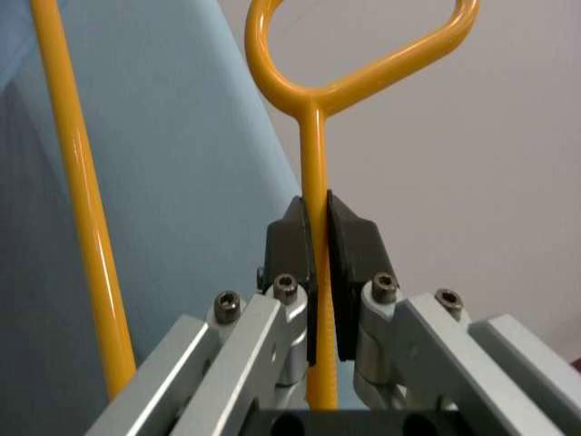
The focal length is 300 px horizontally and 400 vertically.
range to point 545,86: 0.562 m
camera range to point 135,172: 0.549 m
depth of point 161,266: 0.552 m
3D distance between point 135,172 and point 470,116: 0.654 m
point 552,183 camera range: 0.570 m
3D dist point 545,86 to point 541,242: 0.226 m
